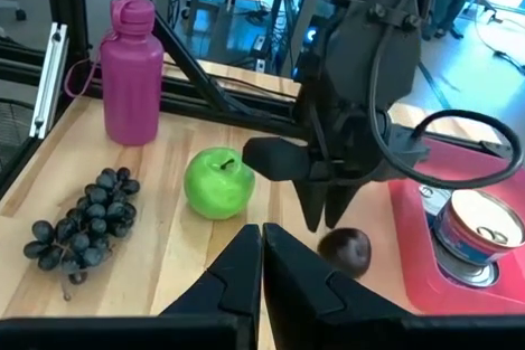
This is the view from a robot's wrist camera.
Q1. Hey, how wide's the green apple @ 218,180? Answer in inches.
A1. roughly 3.0 inches

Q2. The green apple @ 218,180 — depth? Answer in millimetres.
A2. Maybe 388 millimetres.

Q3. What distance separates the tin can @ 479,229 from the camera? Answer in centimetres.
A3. It's 39.2 centimetres away.

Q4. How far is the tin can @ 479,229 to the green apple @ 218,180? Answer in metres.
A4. Around 0.288 metres.

